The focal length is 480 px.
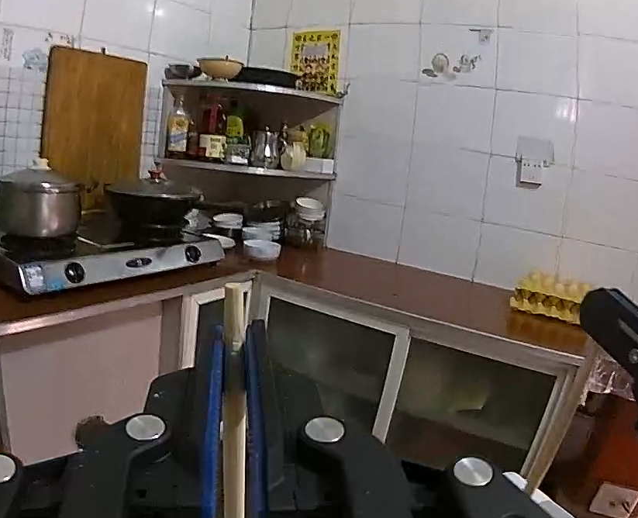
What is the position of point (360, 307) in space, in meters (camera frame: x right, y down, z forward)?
(0.123, 0.143, 1.413)

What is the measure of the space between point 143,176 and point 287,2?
1.072m

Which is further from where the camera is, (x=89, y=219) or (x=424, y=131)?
(x=424, y=131)

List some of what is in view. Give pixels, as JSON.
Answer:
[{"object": "pale wooden chopstick", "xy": [233, 501]}]

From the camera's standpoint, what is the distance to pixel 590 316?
0.170 meters

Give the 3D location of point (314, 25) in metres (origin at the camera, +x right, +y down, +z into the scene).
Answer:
(0.009, -1.040, 1.982)

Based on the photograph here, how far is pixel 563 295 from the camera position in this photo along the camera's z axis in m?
1.391

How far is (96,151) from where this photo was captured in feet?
5.021

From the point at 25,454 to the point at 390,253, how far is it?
1511 mm

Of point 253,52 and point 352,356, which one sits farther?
point 253,52

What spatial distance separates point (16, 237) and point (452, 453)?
1.394 m

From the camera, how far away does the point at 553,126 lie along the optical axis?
157.9cm

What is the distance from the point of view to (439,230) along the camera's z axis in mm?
1852

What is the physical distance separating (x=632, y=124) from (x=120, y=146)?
6.240ft

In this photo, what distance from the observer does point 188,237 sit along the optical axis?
4.918 feet

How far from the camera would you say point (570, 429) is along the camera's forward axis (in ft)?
5.088

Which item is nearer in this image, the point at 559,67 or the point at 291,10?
the point at 559,67

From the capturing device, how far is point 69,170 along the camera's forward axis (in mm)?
1444
